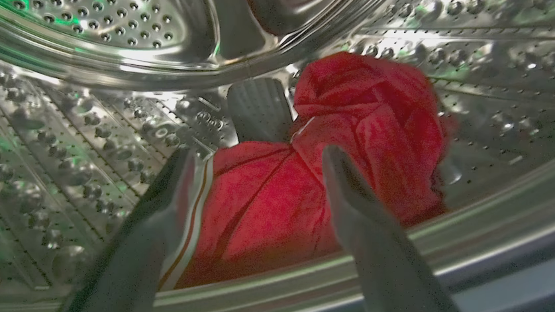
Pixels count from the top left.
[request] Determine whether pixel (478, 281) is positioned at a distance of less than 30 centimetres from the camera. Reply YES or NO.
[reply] YES
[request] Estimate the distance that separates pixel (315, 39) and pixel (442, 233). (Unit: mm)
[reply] 287
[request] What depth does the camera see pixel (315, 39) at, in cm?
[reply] 38.4
